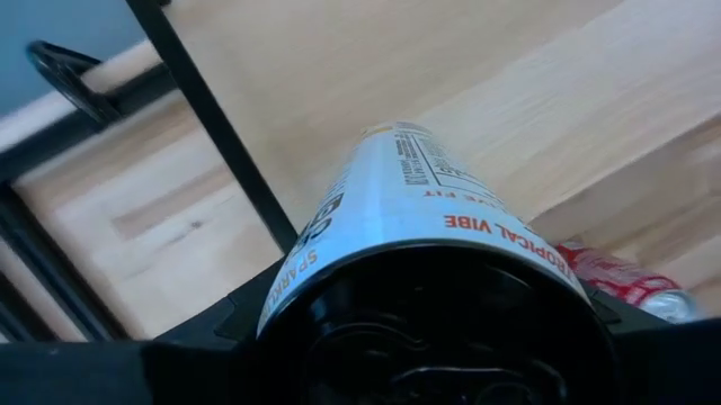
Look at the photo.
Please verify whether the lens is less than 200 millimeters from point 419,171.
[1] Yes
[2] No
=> [1] Yes
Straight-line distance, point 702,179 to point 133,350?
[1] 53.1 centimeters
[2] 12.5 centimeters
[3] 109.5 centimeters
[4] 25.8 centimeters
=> [1] 53.1 centimeters
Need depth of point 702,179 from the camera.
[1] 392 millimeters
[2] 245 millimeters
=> [1] 392 millimeters
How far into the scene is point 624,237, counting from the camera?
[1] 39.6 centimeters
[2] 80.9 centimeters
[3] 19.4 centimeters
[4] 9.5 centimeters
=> [1] 39.6 centimeters
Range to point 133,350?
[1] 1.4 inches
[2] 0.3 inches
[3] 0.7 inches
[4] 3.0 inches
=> [1] 1.4 inches
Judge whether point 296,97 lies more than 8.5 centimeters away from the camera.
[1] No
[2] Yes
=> [2] Yes
